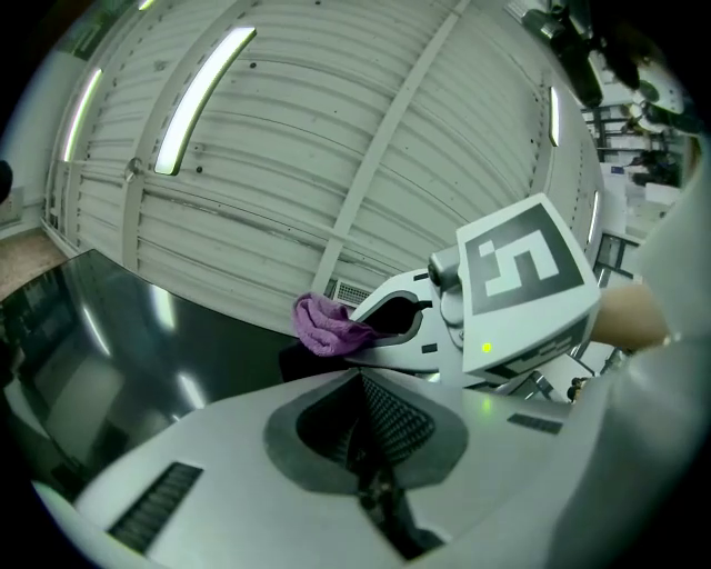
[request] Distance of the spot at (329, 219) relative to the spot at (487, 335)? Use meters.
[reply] Estimated: 1.301 m.
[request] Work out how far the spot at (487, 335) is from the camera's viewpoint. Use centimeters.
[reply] Maybe 6.1 cm.
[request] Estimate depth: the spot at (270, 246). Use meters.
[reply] Roughly 1.222 m.
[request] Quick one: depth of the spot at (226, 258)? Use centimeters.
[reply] The camera is 118.9 cm from the spot at (226, 258).
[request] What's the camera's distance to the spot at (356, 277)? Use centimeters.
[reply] Estimated at 142.4 cm.
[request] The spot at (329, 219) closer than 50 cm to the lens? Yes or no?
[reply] no
